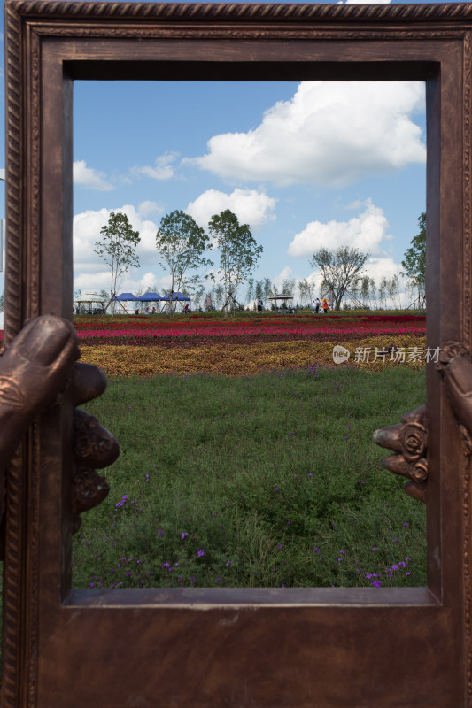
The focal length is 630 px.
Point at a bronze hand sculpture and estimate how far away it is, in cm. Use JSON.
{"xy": [418, 423], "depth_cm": 124.6}
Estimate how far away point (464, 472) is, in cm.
121.0
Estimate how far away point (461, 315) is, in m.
1.22
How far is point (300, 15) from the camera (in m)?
1.21
